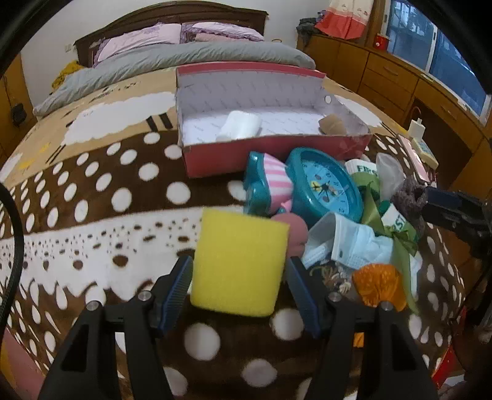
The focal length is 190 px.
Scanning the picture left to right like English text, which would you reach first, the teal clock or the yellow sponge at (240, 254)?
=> the yellow sponge
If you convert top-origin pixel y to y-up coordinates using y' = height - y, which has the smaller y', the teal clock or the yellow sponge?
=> the yellow sponge
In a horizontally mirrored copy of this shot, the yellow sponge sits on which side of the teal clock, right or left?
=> right
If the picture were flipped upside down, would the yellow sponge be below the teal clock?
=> no
